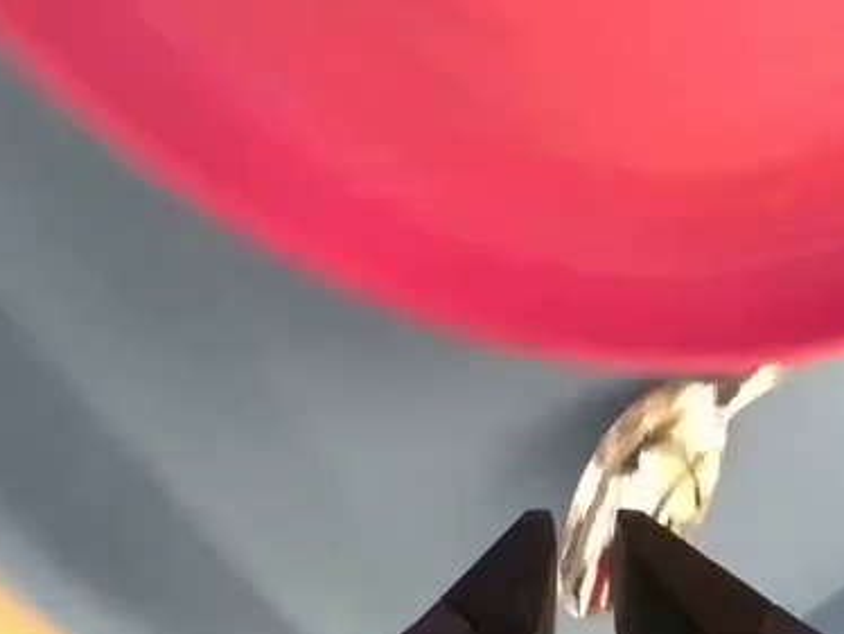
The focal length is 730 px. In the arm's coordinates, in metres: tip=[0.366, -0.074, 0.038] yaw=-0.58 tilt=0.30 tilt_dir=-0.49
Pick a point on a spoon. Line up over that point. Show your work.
Spoon: at (653, 459)
Spot straight below the gripper: (501, 447)
Offset right in the image ≈ 0.029 m
Offset up in the image ≈ -0.002 m
Image right, in the arm's axes = (cos(yaw), sin(yaw)) = (cos(-0.58), sin(-0.58)) = (0.836, -0.548)
Image up, in the arm's axes = (-sin(yaw), cos(yaw)) = (0.548, 0.836)
Move = offset right × image right + offset up × image up = 0.029 × (0.836, -0.548) + (-0.002) × (0.548, 0.836) = (0.023, -0.018) m
Goal = tip + move = (0.366, -0.074) + (0.023, -0.018) = (0.389, -0.092) m
Length of the move = √(0.023² + (-0.018)²) = 0.029 m
Lined up already (within 0.02 m)? 0.029 ≥ 0.02, so no
